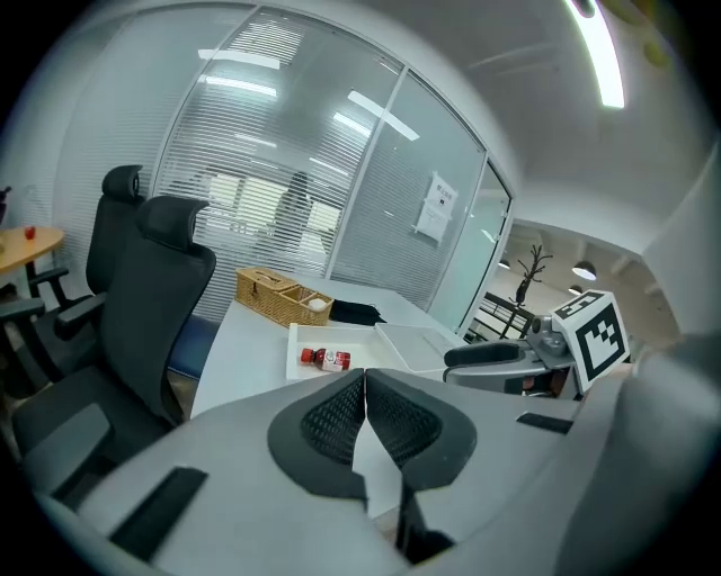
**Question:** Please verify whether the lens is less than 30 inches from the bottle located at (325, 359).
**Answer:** yes

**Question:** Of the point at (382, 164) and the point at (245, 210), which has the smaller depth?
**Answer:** the point at (245, 210)

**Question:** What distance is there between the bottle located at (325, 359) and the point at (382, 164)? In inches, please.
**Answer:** 42 inches

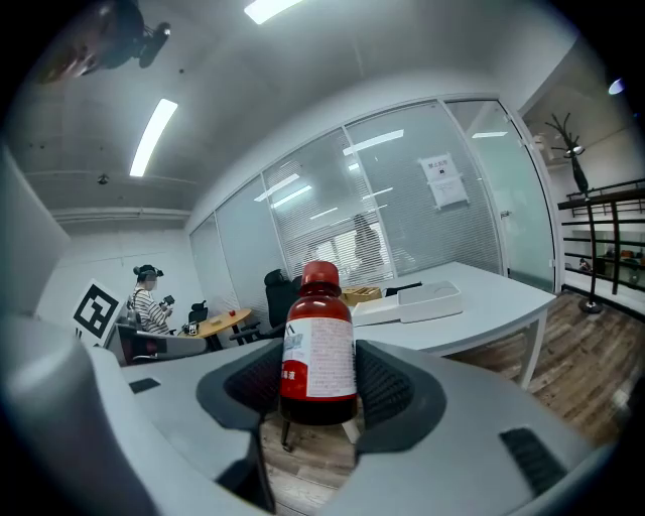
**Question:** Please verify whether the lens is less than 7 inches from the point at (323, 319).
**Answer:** yes

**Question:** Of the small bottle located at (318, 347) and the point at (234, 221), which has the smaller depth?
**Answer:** the small bottle located at (318, 347)

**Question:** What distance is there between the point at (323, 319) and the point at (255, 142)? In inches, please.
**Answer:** 96 inches

